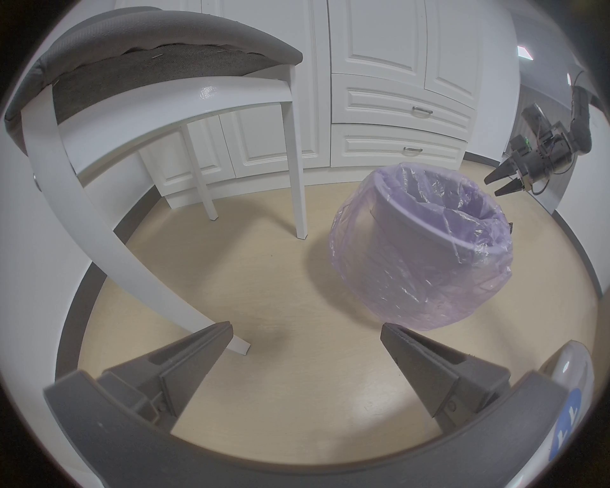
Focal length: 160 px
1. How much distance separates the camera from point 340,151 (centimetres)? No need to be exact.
61 cm
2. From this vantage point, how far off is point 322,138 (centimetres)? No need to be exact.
57 cm
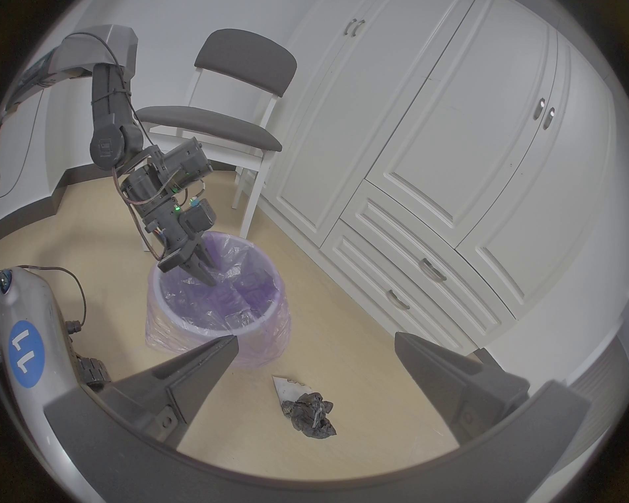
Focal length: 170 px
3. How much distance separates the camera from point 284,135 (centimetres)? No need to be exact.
74 cm
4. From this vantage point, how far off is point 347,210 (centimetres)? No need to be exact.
66 cm
